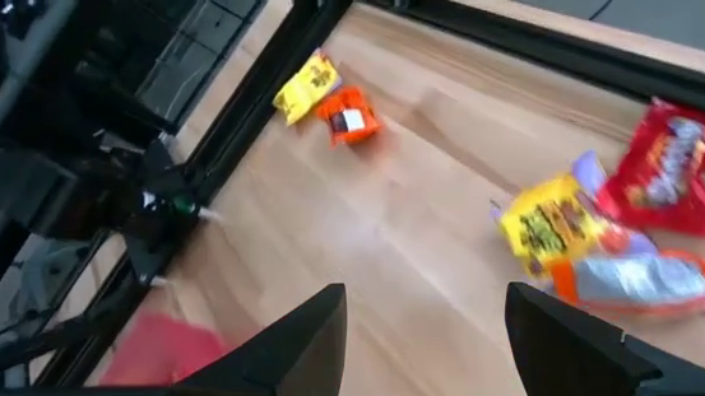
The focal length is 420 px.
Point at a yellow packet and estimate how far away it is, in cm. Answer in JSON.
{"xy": [315, 80], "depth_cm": 45.5}
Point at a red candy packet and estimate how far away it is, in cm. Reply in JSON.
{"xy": [655, 195], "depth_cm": 23.0}
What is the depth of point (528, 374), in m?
0.091
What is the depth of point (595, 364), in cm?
6.7
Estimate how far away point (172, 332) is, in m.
0.409
